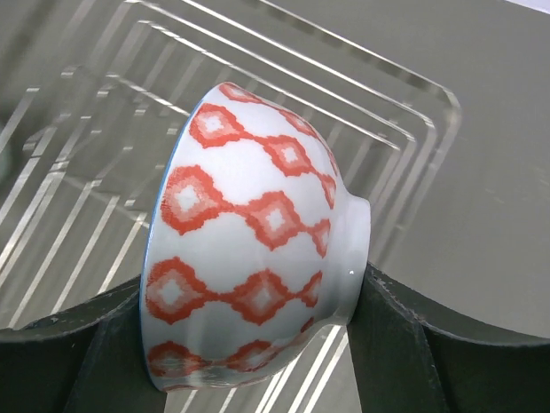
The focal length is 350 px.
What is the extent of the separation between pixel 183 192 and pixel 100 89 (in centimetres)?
33.8

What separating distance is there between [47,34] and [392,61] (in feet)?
1.191

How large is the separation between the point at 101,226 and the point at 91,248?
23 millimetres

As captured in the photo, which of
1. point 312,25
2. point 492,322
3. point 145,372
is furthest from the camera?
point 312,25

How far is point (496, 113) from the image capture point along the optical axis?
335mm

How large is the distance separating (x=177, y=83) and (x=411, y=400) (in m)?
0.352

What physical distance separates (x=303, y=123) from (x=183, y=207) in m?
0.051

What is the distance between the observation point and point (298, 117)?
118mm

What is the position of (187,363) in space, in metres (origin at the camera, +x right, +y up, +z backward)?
(-0.023, -0.042, -0.092)

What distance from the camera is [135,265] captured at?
1.118 ft

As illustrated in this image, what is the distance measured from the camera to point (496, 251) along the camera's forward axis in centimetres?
32.4

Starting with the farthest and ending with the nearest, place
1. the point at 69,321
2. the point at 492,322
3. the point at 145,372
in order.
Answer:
the point at 492,322 > the point at 145,372 > the point at 69,321

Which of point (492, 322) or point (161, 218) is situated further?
point (492, 322)

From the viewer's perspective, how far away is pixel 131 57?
35.9 centimetres

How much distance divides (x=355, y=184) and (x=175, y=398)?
268 millimetres

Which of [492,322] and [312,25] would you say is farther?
[312,25]

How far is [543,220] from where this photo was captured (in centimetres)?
32.5

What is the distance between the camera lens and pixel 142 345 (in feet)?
0.307

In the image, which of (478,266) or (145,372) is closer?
(145,372)

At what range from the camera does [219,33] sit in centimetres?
35.0

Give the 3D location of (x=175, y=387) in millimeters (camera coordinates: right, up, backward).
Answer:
(-30, -55, -103)

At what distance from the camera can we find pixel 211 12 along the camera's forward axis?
352 mm

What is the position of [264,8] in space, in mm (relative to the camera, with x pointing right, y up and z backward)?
(-10, 200, -350)
